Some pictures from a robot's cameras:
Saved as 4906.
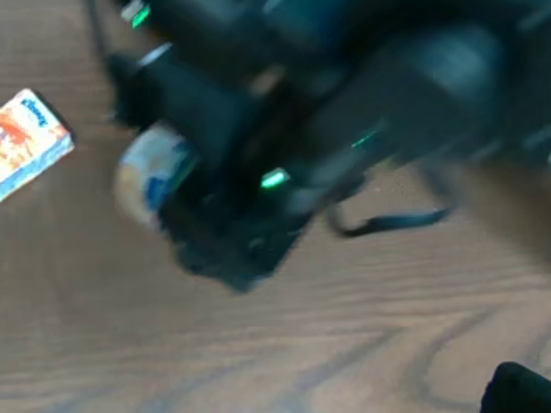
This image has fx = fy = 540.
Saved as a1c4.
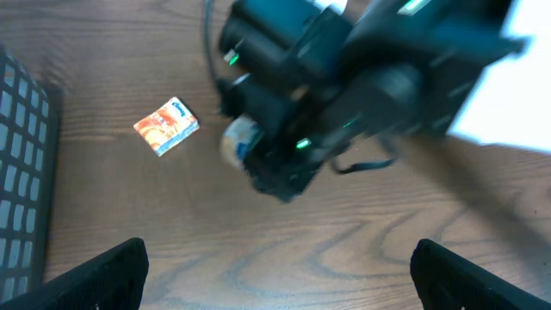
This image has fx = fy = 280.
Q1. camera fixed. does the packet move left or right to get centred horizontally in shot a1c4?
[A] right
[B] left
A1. A

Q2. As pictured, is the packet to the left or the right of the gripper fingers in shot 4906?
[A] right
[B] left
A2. B

